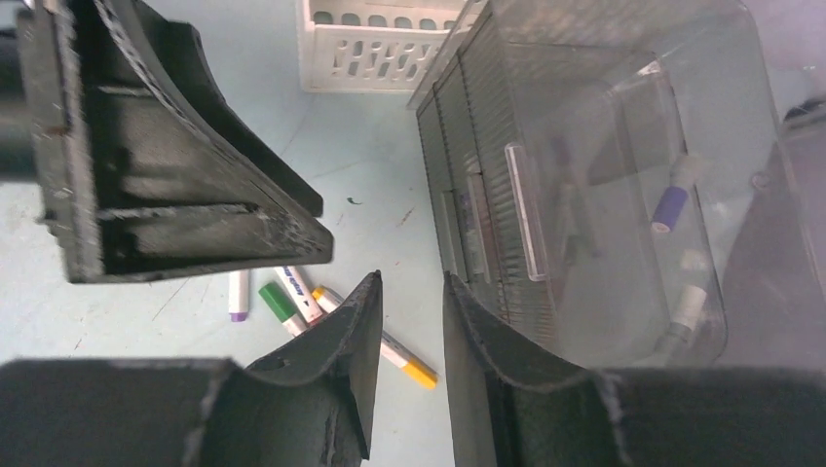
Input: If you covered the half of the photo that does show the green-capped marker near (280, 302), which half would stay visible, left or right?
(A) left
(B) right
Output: B
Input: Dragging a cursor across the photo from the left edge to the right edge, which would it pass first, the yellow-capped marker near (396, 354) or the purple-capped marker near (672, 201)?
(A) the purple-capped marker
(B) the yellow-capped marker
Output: B
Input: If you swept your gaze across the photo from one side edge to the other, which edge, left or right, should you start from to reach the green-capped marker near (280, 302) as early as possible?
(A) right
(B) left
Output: B
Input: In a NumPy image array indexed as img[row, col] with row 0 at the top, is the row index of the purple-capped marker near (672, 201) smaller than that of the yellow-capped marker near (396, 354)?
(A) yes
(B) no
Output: A
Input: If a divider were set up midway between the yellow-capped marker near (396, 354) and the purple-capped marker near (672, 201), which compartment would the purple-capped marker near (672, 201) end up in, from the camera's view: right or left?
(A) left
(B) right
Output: B
